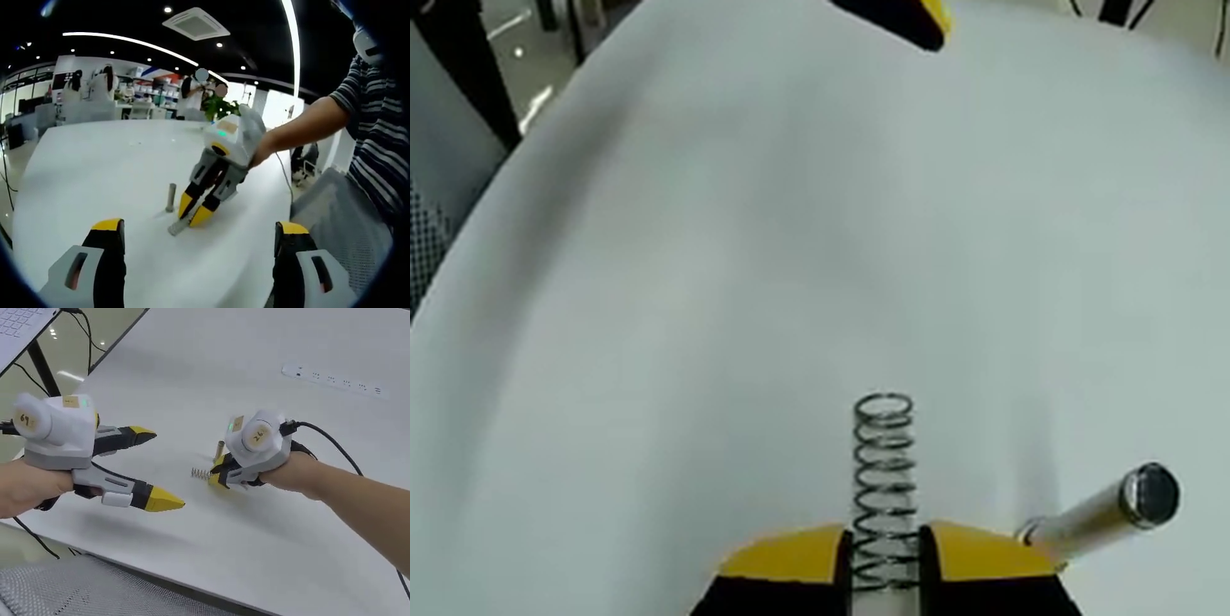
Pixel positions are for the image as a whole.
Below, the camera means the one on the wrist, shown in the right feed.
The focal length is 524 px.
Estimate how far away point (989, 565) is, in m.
0.086
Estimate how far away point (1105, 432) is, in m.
0.142
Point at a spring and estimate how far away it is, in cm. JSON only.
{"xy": [882, 453], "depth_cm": 13.5}
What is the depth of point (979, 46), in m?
0.283
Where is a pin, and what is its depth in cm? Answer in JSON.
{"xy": [1107, 511], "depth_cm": 7.8}
